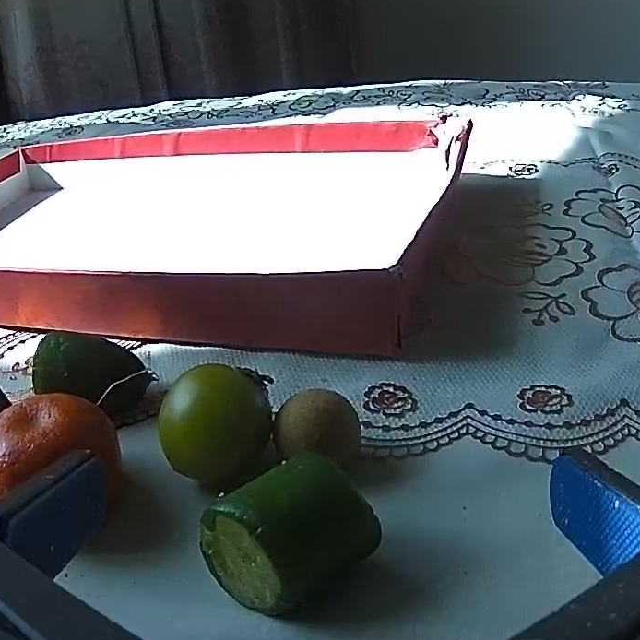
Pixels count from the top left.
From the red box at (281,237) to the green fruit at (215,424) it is 175 millimetres.
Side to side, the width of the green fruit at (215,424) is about 34 millimetres.
